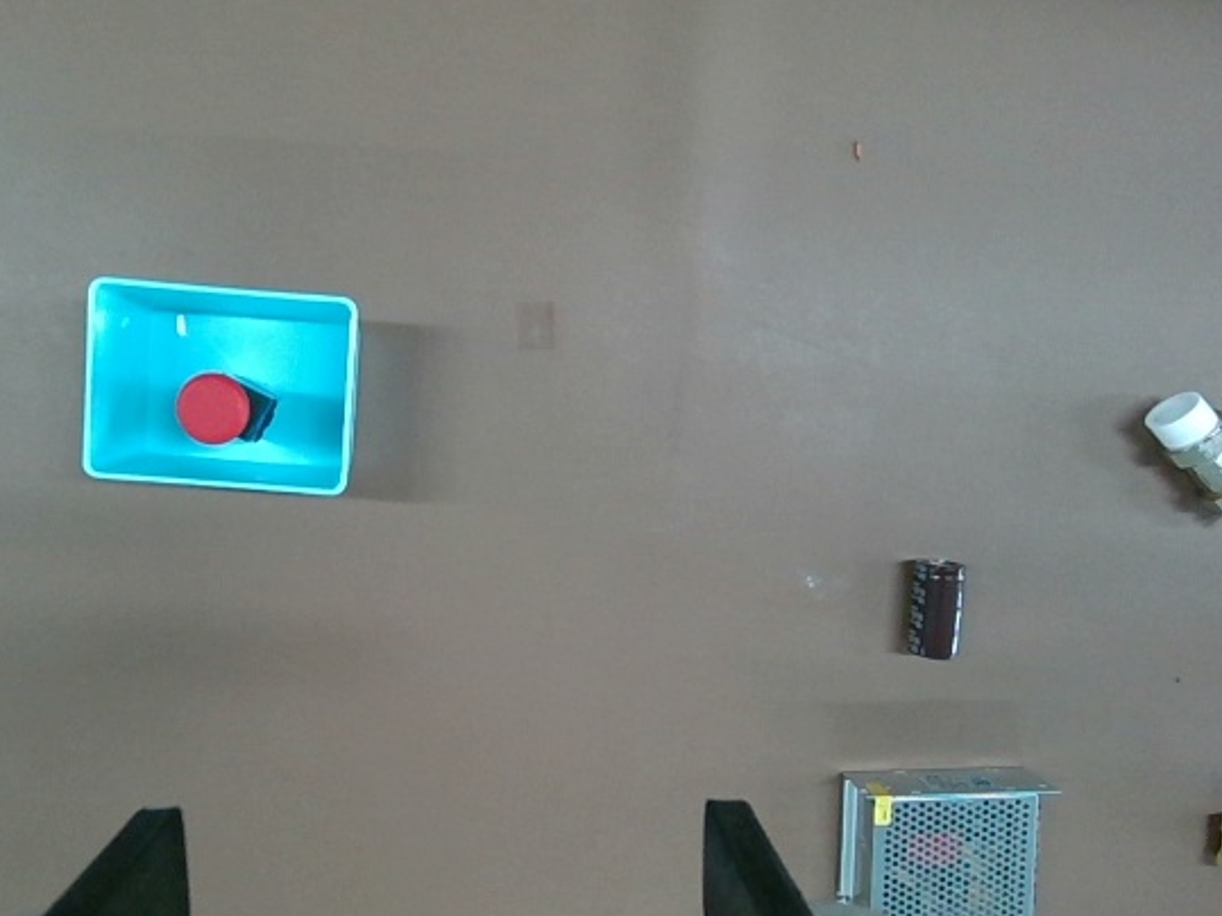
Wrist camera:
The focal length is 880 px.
Find the distance between the red button near (214, 404) and the camera.
Answer: roughly 46.7 centimetres
What does the red button near (214, 404) measure across?
Answer: roughly 3.8 centimetres
